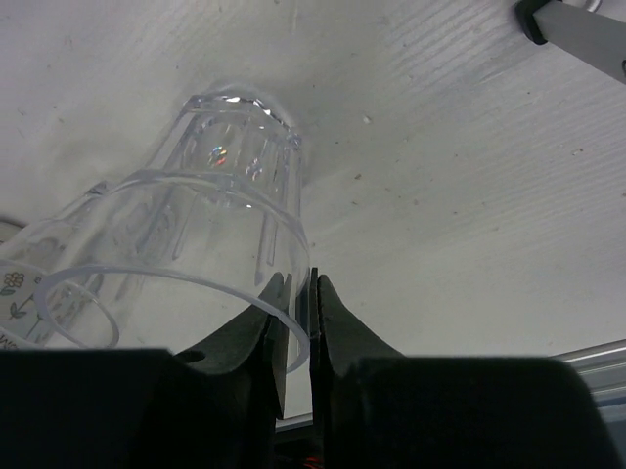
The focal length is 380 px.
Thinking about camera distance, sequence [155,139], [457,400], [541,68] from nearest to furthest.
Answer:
[457,400] → [541,68] → [155,139]

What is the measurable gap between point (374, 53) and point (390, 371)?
5.60 inches

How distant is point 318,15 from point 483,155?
92 millimetres

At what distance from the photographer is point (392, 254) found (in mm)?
213

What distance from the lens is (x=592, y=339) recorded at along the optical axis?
0.788 feet

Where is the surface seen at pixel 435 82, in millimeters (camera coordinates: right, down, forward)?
(47, -62, 152)

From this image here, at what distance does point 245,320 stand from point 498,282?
0.17 m

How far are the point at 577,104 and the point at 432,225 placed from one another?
0.08 meters

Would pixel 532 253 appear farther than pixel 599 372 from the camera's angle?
No

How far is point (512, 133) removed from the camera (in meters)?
0.16

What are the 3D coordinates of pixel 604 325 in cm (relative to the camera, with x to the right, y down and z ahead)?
(17.5, 5.4, 23.1)

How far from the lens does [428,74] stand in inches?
5.92

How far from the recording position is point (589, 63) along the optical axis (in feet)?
0.32

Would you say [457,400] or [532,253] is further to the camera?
[532,253]

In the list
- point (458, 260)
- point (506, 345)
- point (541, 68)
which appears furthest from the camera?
point (506, 345)

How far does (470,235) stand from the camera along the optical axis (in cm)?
19.9

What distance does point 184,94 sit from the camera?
6.55 inches

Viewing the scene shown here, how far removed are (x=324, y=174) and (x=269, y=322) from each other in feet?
0.34

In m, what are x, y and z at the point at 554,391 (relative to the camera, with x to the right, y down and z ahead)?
(0.020, 0.013, 0.033)

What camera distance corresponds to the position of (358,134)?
170mm

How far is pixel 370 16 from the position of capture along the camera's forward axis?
0.14 metres

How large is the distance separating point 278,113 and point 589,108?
12.8 centimetres
